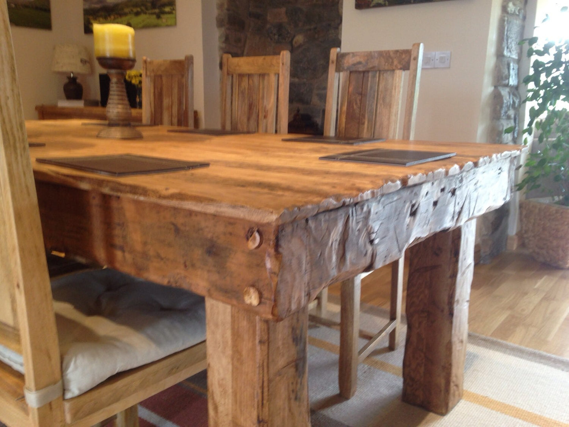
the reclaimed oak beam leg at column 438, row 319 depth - 195.8 cm
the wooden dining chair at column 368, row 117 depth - 242.9 cm
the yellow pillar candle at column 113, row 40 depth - 201.4 cm
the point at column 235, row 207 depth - 120.9 cm
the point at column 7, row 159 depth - 125.1 cm
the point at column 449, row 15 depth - 308.2 cm
